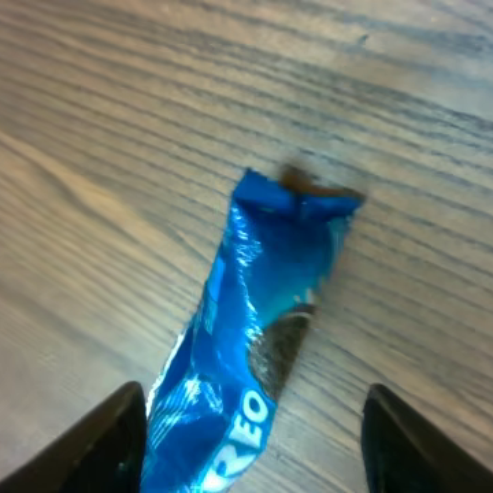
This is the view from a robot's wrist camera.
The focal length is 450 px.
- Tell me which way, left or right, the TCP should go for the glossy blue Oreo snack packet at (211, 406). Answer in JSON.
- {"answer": "left"}
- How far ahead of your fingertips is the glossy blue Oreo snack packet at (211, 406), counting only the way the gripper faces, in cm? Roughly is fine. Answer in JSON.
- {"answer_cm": 4}
